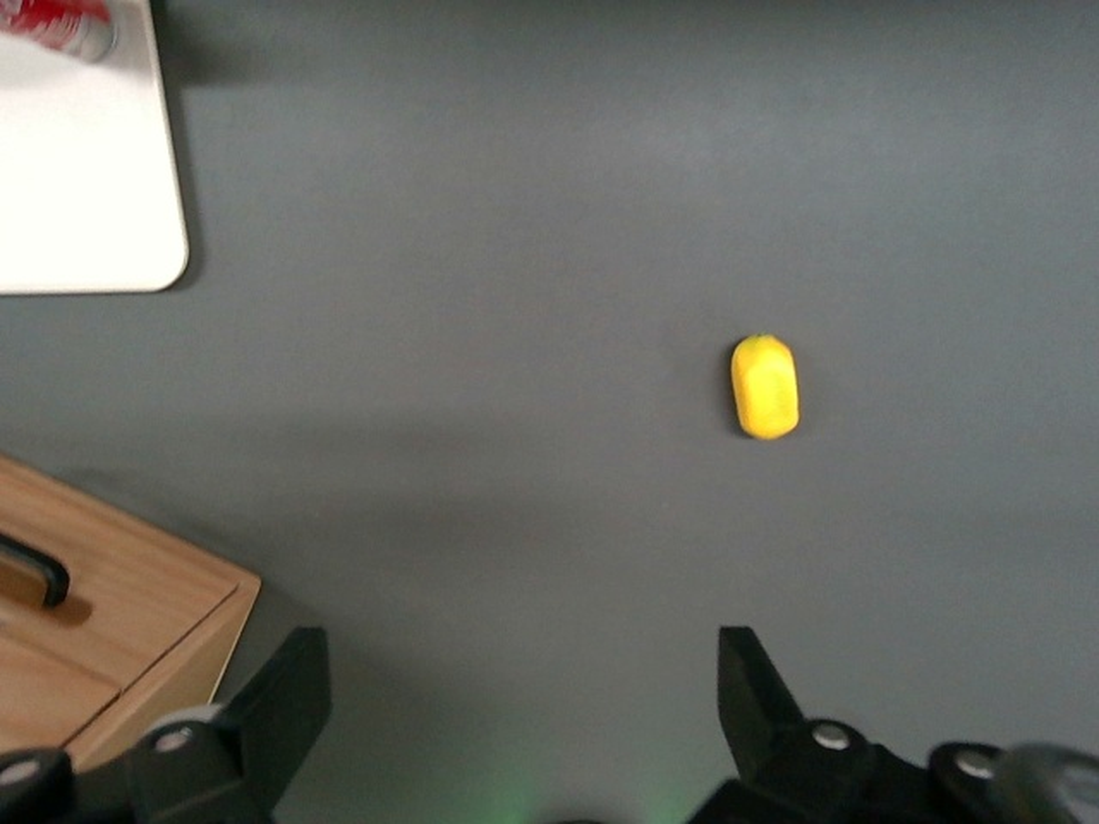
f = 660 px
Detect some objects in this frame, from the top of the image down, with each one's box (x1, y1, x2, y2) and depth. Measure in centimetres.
- white board: [0, 0, 187, 294]; 52.0 cm
- yellow oblong object: [730, 335, 798, 439]; 49.4 cm
- wooden drawer box: [0, 457, 259, 769]; 49.4 cm

